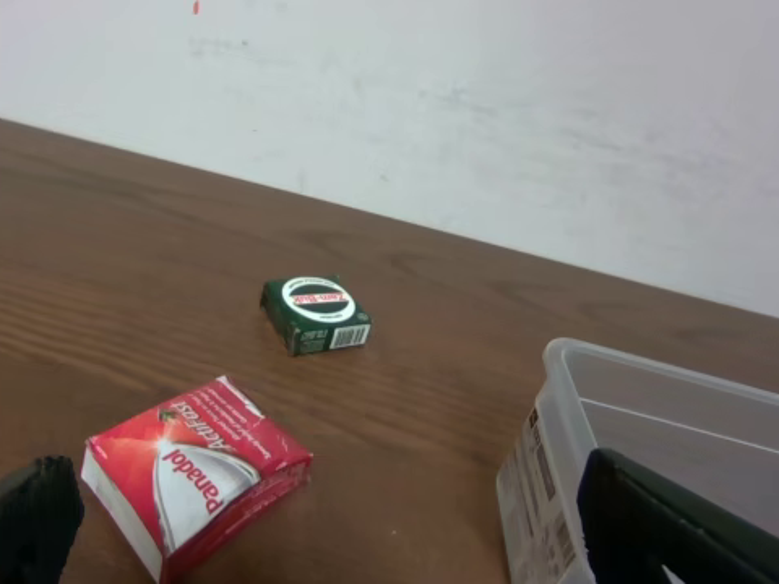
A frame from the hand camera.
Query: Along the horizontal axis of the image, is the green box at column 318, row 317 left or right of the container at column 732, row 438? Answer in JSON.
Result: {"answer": "left"}
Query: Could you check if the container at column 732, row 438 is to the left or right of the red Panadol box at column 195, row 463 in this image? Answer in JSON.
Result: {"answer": "right"}
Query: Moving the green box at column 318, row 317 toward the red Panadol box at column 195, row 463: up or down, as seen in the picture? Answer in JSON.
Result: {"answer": "down"}
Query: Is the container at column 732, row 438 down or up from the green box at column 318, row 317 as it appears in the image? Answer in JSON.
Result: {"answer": "down"}
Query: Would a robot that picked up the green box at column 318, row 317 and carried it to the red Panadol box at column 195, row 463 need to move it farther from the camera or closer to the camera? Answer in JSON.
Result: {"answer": "closer"}
